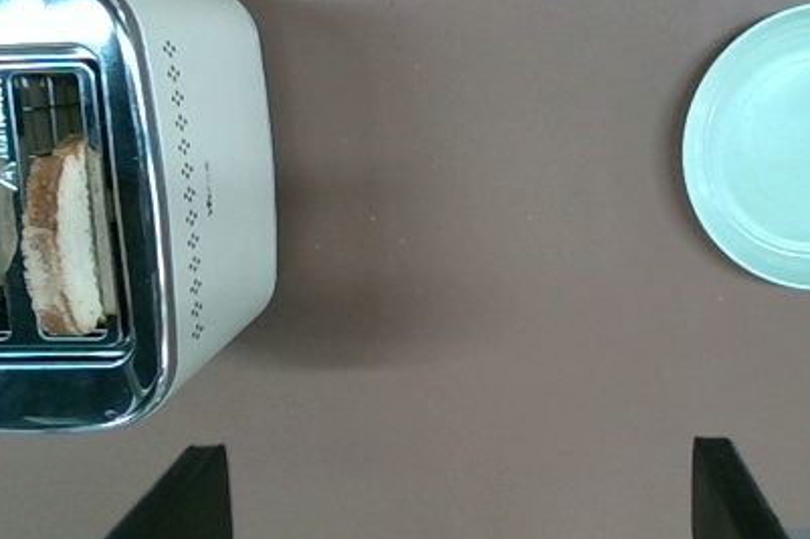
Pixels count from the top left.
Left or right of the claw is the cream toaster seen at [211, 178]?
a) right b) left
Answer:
b)
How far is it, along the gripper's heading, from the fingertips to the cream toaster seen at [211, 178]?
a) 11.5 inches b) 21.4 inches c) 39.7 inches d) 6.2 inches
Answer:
a)
